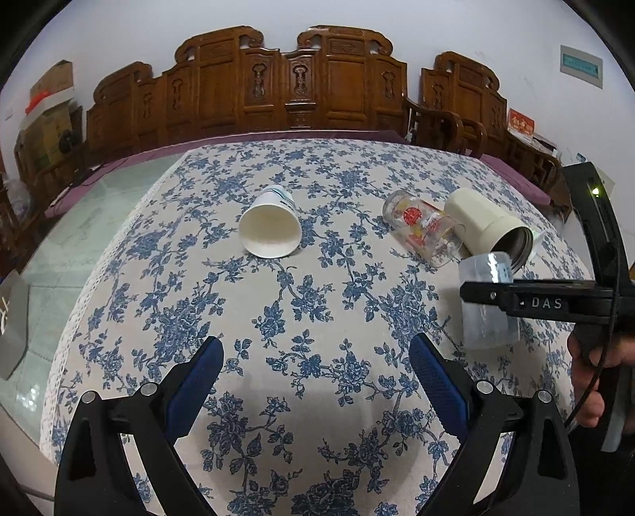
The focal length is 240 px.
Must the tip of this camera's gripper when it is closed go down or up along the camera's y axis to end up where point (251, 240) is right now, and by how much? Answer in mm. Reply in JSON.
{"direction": "up", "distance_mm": 68}

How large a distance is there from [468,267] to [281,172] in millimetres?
389

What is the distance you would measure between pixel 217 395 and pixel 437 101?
1636 mm

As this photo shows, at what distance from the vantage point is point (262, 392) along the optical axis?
0.576ft

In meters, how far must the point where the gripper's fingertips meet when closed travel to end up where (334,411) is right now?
0.09

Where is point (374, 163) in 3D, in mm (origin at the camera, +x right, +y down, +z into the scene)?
(131, -247, 518)

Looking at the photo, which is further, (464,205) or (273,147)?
(273,147)

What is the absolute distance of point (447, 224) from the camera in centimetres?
24.4

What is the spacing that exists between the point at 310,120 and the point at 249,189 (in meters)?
0.98

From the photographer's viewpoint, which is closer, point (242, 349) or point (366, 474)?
point (366, 474)

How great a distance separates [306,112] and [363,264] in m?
1.18

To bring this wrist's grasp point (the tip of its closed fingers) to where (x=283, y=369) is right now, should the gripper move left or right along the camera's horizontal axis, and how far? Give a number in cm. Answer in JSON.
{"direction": "left", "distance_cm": 2.8}

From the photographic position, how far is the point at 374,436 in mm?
152

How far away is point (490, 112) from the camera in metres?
1.05

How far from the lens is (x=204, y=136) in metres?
1.11

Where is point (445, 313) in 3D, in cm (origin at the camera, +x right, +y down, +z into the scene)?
(13.7, 4.7, 23.5)

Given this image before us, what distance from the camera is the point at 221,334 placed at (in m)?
0.21

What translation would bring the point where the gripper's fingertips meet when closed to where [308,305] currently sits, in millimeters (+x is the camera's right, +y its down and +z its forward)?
(-9, 1, 108)

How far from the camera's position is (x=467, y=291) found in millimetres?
178

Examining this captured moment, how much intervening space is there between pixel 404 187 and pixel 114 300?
0.52 metres

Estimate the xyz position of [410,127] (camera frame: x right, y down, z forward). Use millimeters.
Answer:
(490, -747, 1056)

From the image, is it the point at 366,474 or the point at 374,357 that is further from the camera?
the point at 374,357

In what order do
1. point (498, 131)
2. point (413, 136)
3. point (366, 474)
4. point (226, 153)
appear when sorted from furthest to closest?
point (498, 131) > point (413, 136) > point (226, 153) > point (366, 474)

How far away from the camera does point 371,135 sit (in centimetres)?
108.2

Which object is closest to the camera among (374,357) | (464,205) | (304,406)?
(304,406)

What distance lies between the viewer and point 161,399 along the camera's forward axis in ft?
0.21

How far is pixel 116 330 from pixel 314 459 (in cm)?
24.0
